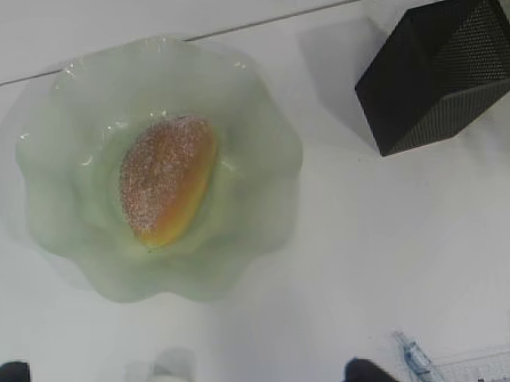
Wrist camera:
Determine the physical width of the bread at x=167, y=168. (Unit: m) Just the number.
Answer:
0.068
